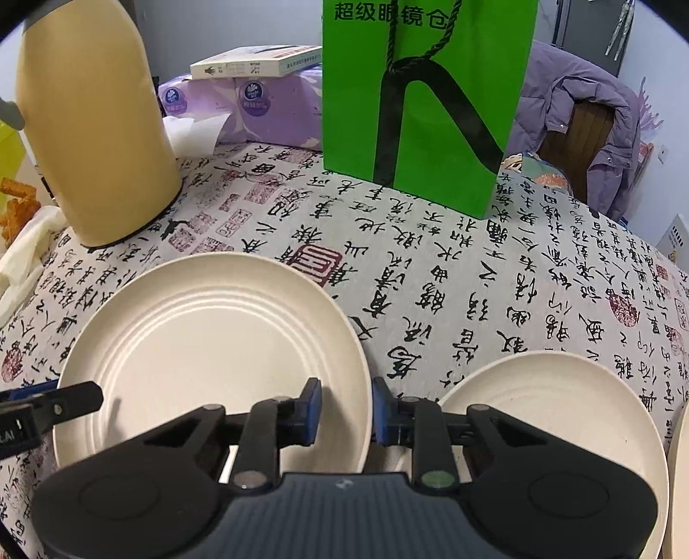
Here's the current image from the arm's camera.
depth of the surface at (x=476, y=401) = 16.0 centimetres
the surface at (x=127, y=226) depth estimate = 25.3 centimetres
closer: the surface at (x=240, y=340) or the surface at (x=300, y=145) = the surface at (x=240, y=340)
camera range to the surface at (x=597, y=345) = 19.7 centimetres
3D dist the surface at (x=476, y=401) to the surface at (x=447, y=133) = 21.1 centimetres
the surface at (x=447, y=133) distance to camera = 22.9 centimetres
